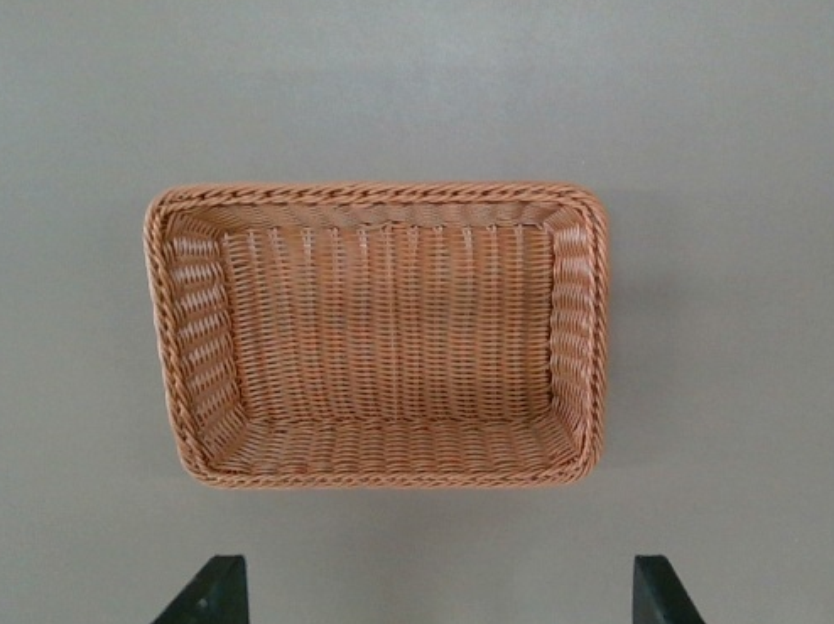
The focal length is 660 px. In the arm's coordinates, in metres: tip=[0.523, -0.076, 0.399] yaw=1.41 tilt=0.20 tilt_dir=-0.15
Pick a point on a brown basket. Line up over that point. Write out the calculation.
Brown basket: pixel (379, 208)
Where the gripper would land: (468, 262)
Offset right in the picture ≈ -0.066 m
Offset up in the picture ≈ 0.050 m
Picture right, in the arm's axes = (cos(yaw), sin(yaw)) = (cos(1.41), sin(1.41)) = (0.160, 0.987)
Picture up, in the arm's axes = (-sin(yaw), cos(yaw)) = (-0.987, 0.160)
Move = offset right × picture right + offset up × picture up = -0.066 × (0.160, 0.987) + 0.050 × (-0.987, 0.160) = (-0.060, -0.057) m
Target = tip + move = (0.523, -0.076) + (-0.060, -0.057) = (0.463, -0.133) m
Distance to move = √((-0.060)² + (-0.057)²) = 0.083 m
Lined up to begin with (within 0.02 m)? 0.083 ≥ 0.02, so no
